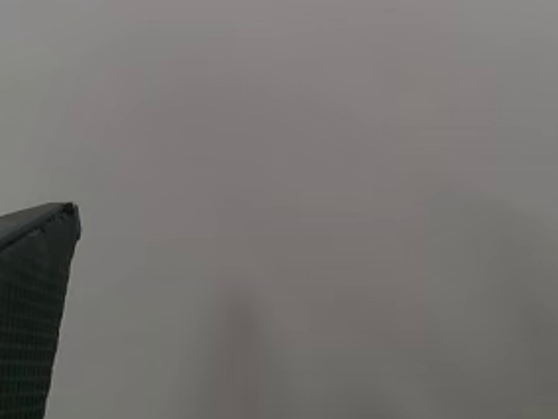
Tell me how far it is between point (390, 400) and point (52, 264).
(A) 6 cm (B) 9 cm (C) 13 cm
A
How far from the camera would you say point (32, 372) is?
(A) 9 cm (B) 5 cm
A
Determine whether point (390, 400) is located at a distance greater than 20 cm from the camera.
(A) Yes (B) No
B
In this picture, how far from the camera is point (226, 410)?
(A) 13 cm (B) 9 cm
A
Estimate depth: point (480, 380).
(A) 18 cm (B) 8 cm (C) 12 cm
C
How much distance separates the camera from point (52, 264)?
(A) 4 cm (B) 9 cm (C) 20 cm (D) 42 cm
B
